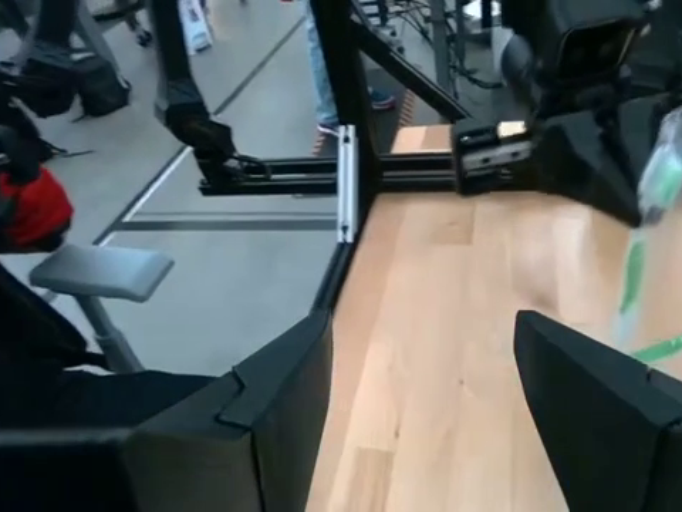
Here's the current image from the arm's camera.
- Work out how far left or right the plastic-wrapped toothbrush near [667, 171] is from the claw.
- 137 mm right.
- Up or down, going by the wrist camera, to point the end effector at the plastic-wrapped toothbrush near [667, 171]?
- Up.
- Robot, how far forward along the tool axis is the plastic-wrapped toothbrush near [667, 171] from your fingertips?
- Roughly 145 mm.
